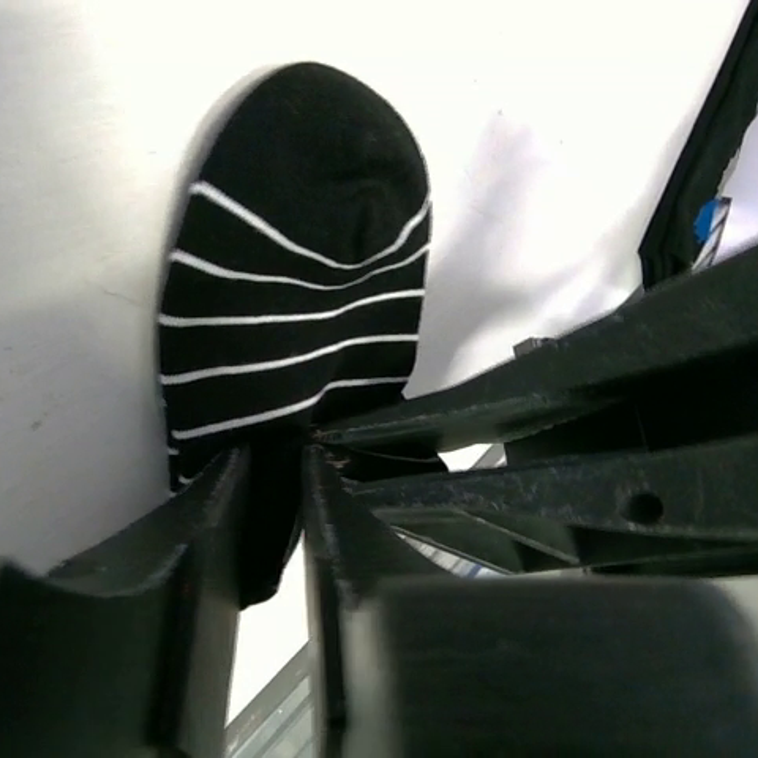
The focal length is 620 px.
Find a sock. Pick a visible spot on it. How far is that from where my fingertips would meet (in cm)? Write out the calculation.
Where the fingertips would meet: pixel (274, 456), depth ≈ 14.9 cm
Sock: pixel (289, 316), depth ≈ 14.3 cm
Ahead = object depth - fingertip depth = 14.3 - 14.9 = -0.6 cm
Right of the fingertips ≈ 0.4 cm
Down from the fingertips ≈ -3.3 cm
Straight-line distance = √(ahead² + right² + down²) = √((-0.6)² + 0.4² + (-3.3)²) = 3.4 cm
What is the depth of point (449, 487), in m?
0.151
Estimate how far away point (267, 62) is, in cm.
12.4
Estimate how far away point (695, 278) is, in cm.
13.6
